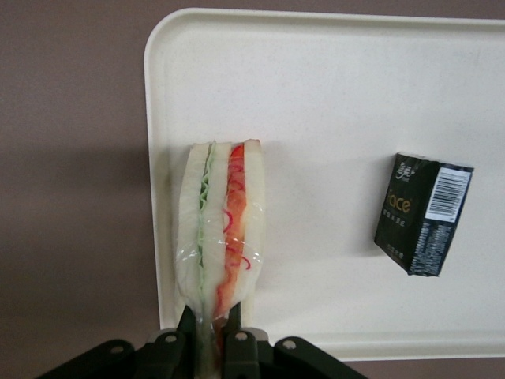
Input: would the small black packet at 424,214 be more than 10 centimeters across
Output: no
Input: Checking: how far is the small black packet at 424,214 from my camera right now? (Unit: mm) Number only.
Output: 187
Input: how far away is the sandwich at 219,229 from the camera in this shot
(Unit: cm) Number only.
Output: 15.1
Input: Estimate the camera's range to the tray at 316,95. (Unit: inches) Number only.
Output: 8.7
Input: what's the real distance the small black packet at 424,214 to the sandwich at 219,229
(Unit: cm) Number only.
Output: 12.6
